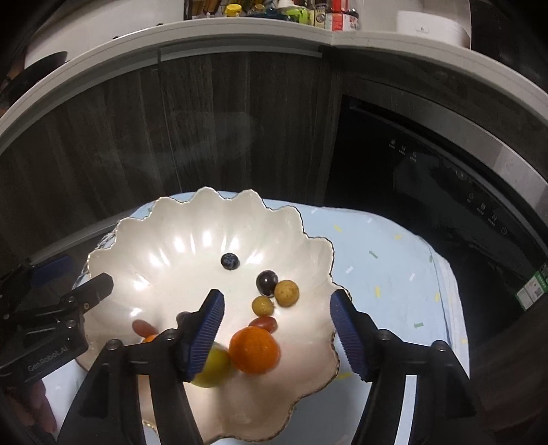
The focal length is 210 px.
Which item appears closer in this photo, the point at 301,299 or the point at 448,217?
the point at 301,299

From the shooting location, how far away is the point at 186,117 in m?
0.348

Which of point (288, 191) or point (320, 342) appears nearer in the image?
point (320, 342)

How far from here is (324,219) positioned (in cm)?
33.0

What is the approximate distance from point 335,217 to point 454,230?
0.773 ft

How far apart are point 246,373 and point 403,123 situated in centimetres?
45.8

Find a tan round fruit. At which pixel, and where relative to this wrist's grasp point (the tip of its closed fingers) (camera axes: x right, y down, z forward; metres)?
[287, 292], offset (0.010, 0.020, 0.077)

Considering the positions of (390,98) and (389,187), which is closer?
(390,98)

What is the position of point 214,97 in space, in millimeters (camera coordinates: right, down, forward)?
(-125, -278, 345)

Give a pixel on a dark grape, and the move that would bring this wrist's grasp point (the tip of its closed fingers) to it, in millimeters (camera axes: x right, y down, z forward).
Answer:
(267, 281), offset (-10, 12, 91)

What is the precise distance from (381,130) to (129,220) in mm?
472

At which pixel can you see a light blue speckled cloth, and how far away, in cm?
(384, 260), 27.3 cm

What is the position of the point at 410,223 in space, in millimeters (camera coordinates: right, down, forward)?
(283, -27, 383)

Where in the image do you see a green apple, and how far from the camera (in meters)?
(214, 370), 0.139 meters

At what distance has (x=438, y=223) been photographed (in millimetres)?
315

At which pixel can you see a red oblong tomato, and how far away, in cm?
(144,329), 17.8 cm

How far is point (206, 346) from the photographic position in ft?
0.271

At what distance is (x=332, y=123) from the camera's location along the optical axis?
0.480 m

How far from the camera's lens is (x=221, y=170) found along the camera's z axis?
474mm

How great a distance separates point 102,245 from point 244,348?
299 millimetres

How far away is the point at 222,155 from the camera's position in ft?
1.471

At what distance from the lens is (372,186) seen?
0.448 metres

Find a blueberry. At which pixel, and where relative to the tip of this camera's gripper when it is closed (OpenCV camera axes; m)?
(229, 260), offset (-0.057, -0.007, 0.121)
